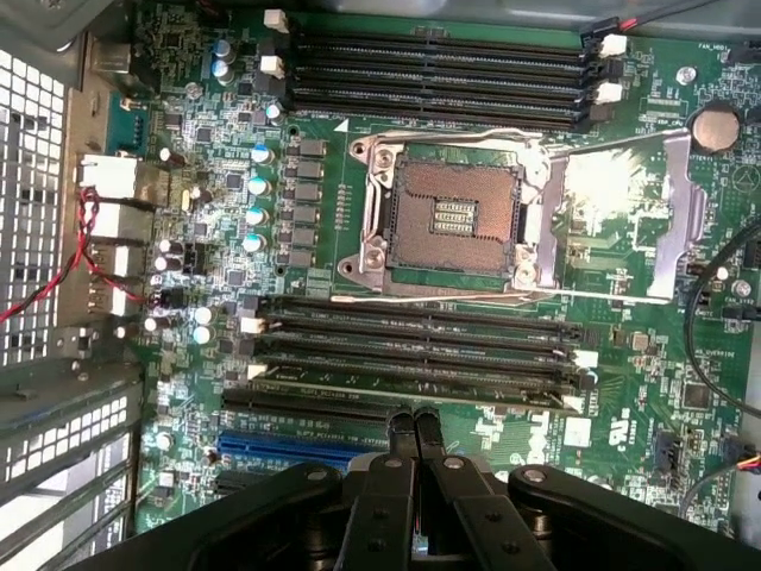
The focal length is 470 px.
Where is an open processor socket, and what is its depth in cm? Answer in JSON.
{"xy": [458, 220], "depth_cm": 21.8}
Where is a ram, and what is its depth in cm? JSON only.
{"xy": [416, 383], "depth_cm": 22.1}
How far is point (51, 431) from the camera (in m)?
0.169
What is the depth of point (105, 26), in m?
0.206
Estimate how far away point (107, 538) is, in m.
0.215
